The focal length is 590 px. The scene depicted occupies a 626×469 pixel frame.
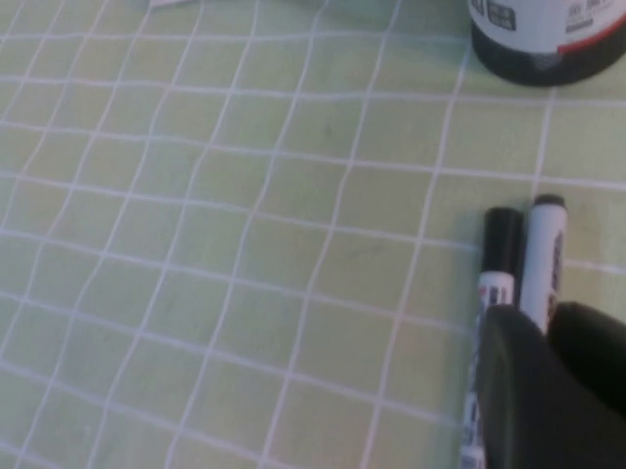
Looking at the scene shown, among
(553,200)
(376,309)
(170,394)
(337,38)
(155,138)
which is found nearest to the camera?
(553,200)

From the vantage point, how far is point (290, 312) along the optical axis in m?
0.306

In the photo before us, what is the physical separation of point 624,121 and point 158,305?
0.258 metres

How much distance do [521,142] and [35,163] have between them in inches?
12.86

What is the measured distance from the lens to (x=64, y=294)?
36.8 centimetres

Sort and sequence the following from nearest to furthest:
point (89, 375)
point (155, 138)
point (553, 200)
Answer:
1. point (553, 200)
2. point (89, 375)
3. point (155, 138)

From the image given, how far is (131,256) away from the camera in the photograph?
360 millimetres

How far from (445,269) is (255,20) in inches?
8.70

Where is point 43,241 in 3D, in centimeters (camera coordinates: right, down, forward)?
(-17.2, 0.0, 39.2)

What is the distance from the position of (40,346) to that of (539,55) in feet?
1.046

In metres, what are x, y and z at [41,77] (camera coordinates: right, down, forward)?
(-0.205, -0.127, 0.463)

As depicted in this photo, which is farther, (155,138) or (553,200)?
(155,138)

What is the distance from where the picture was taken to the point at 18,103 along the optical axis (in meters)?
0.462

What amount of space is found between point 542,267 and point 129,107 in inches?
11.46

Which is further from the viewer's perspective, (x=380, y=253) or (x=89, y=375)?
(x=89, y=375)

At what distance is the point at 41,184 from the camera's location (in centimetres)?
41.4

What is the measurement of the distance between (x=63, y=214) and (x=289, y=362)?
0.651ft

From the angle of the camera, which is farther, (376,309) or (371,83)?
(371,83)

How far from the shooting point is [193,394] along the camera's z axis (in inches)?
12.15

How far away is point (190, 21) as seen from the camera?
0.421m

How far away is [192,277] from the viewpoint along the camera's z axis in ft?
1.106

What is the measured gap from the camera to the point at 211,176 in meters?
0.360

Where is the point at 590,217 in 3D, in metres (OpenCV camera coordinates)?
(0.128, -0.011, 0.269)
